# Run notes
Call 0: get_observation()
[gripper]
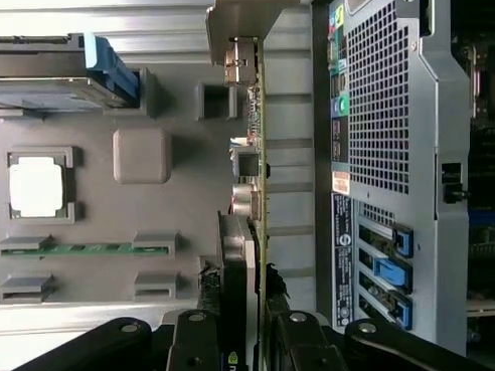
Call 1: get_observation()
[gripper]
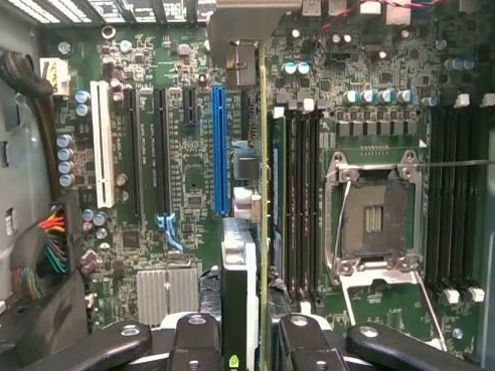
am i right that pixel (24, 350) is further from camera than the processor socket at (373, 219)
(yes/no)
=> No.
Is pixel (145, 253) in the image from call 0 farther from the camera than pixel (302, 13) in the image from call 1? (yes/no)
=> Yes.
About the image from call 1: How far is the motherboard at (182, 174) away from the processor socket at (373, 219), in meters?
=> Approx. 0.15 m.
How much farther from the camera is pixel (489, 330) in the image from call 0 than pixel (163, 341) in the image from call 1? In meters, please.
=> 0.27 m.
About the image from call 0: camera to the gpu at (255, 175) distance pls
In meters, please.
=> Approx. 0.14 m.
